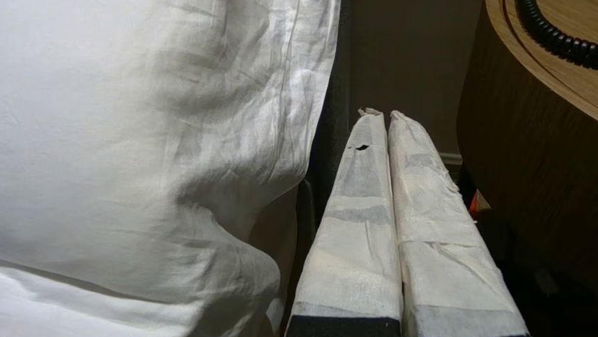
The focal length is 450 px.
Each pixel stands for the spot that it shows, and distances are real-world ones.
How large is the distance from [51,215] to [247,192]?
105 millimetres

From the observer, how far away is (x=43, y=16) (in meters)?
0.241

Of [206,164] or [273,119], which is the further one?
[273,119]

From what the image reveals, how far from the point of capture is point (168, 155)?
0.231m

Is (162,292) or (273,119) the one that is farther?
(273,119)

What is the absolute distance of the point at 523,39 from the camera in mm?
331

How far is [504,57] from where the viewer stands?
0.327 metres

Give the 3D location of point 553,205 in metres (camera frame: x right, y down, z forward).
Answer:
(0.200, 0.029, 0.333)

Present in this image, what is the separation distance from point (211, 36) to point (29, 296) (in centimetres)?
16.2

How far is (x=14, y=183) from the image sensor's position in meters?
0.221

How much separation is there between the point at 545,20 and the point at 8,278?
0.386 meters

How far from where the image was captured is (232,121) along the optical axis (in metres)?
0.273

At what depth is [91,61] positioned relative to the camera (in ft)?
0.761

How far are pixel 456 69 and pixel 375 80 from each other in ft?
0.479

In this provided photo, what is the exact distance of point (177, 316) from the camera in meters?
0.234

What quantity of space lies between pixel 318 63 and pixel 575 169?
0.204 metres

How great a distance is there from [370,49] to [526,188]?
1.533 feet

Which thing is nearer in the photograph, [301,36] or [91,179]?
[91,179]

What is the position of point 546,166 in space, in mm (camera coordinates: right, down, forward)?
(187, -2, 320)

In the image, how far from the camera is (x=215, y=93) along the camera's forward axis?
26.5cm

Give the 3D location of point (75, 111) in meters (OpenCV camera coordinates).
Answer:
(-0.106, -0.028, 0.224)
